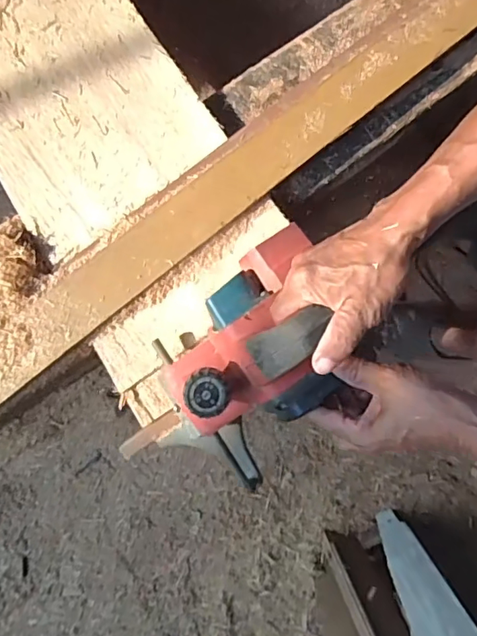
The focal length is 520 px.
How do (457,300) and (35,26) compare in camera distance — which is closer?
(35,26)

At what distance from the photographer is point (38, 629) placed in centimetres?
132.8

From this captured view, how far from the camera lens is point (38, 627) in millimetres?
1327

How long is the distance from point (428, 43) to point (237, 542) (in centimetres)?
110.2

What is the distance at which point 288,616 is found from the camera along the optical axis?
4.151 ft

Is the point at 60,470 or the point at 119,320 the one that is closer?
the point at 119,320

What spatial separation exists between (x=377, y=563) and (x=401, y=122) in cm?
92.3

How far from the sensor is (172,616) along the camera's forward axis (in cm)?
130.1

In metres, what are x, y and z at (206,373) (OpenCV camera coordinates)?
(-0.028, 0.041, 0.481)

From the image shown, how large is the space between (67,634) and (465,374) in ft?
3.452

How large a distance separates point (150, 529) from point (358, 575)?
1.514 ft

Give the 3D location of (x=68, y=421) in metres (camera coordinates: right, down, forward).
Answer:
(-0.390, 0.215, 1.293)

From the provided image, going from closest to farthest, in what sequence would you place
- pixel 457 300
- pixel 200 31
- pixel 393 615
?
pixel 200 31 < pixel 393 615 < pixel 457 300

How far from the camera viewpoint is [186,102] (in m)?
0.578

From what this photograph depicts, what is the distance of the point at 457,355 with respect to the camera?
47.41 inches

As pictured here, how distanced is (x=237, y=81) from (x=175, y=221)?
0.207 meters

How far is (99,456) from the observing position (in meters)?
1.306

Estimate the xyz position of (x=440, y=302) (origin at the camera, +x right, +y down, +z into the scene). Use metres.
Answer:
(0.485, -0.053, 1.251)

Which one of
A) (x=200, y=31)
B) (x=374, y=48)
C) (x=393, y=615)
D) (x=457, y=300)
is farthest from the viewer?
(x=457, y=300)

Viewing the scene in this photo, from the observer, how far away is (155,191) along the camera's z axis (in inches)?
22.69

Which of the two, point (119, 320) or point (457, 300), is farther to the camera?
point (457, 300)

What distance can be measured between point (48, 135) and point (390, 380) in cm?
46.1

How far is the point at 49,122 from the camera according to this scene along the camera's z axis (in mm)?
586
